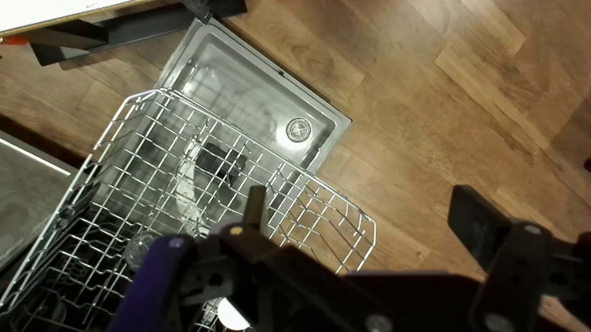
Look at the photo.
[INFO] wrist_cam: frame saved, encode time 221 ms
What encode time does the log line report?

221 ms

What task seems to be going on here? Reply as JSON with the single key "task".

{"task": "loading or unloading a dishwasher"}

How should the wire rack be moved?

Hold its rim and slide it slowly and evenly so that nothing in it tips over.

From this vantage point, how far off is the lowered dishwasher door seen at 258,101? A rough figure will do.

110 cm

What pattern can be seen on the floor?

Brown wood grain in planks

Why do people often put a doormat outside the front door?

It lets people wipe dirt and water off their shoes before they come inside.

